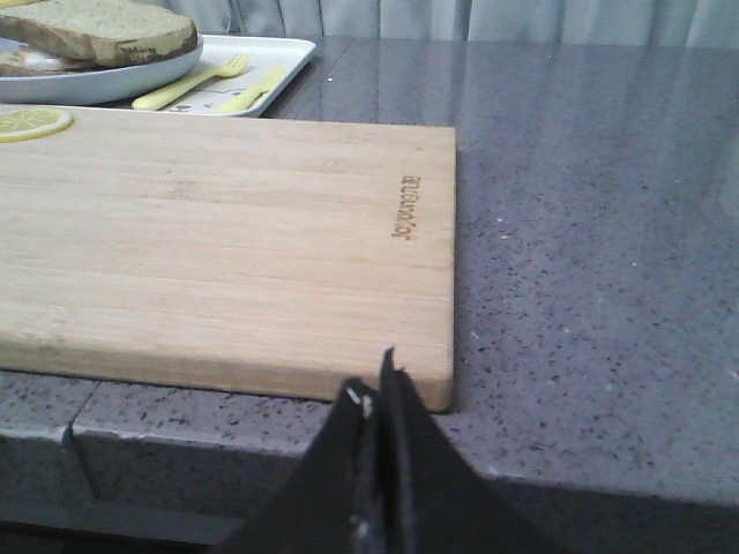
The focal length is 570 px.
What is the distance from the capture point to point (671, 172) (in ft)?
1.19

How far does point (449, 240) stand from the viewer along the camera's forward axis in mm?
255

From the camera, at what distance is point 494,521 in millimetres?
67

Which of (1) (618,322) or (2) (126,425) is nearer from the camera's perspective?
(2) (126,425)

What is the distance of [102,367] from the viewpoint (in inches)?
7.91

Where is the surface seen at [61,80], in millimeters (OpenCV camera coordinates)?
(-218, -132, 411)

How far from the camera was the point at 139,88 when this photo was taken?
1.476ft

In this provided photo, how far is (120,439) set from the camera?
0.597ft

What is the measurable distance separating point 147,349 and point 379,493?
0.411 feet

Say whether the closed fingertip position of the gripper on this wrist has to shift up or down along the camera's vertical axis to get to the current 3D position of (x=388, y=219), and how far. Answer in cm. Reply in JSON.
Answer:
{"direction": "up", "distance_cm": 5.3}

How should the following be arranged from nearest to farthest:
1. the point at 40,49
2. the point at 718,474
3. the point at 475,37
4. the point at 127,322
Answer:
the point at 718,474
the point at 127,322
the point at 40,49
the point at 475,37

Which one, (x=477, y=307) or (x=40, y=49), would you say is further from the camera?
(x=40, y=49)

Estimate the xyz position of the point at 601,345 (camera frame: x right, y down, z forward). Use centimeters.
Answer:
(9.1, 3.2, 22.1)

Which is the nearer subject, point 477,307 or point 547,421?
point 547,421

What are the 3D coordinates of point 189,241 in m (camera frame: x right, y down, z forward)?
(-0.078, -0.010, 0.255)

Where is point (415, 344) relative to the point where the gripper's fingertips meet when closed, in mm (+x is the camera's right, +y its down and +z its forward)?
(14, -4, 80)

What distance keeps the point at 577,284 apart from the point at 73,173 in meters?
0.27

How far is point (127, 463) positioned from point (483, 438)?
0.12 metres

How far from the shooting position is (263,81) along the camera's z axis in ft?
1.68

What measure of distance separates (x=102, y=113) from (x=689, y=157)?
40.2 cm

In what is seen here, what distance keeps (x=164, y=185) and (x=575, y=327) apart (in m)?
0.22

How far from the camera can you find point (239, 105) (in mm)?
446

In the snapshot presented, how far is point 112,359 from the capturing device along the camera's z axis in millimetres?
198

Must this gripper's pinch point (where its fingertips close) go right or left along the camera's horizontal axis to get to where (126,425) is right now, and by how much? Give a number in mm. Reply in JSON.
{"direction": "left", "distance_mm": 80}

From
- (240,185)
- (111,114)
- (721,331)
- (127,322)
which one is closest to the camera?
(127,322)

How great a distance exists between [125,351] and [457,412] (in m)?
0.12

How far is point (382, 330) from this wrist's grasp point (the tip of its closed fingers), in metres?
0.09
